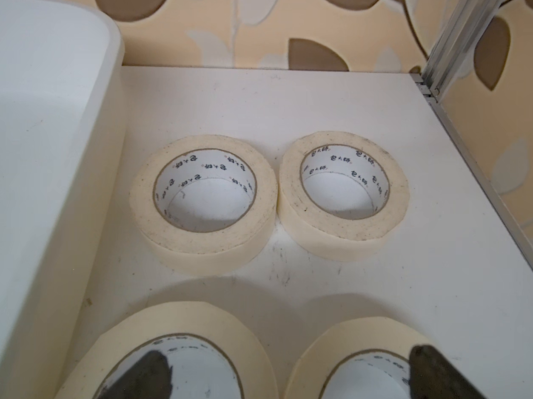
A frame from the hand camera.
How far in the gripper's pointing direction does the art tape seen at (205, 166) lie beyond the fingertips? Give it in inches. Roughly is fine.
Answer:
Approximately 8 in.
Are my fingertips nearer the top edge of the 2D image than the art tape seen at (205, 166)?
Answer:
No.
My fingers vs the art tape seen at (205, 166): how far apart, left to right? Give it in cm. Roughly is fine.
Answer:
7 cm left, roughly.
